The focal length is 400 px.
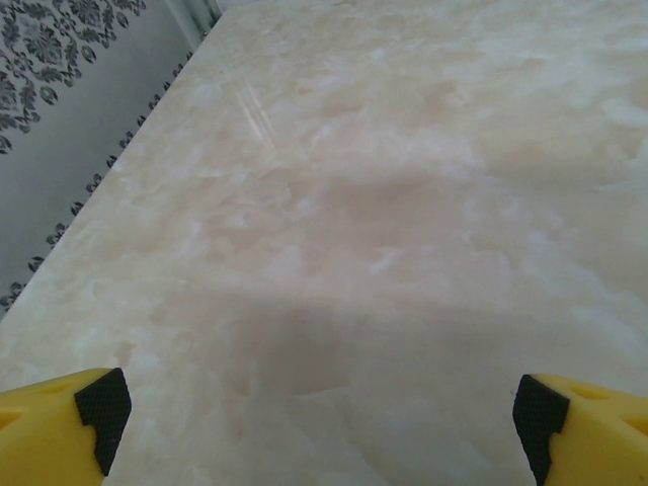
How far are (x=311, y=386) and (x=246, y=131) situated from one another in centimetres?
18.8

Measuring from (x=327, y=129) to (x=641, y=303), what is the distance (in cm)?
18.2

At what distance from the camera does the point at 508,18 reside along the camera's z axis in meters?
0.260

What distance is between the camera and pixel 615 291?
0.472 ft

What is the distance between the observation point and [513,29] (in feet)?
0.824

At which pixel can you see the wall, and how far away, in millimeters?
(61, 122), 336 millimeters

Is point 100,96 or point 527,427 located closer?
point 527,427

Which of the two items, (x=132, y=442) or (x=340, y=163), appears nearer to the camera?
(x=132, y=442)

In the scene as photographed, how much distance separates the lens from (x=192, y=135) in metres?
0.299

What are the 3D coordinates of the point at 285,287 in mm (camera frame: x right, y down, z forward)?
(-15, 19, 192)

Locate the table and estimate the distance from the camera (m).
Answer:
[385,203], 0.202 m

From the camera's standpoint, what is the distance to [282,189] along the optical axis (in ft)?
0.760

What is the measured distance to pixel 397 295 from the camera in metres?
0.170

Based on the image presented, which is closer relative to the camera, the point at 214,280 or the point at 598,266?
the point at 598,266

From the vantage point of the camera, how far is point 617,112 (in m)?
0.189

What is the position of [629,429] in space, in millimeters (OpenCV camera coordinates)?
(51, 30, 65)

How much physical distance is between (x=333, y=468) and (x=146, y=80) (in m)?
0.418

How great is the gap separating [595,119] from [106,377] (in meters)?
0.227

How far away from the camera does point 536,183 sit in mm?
180
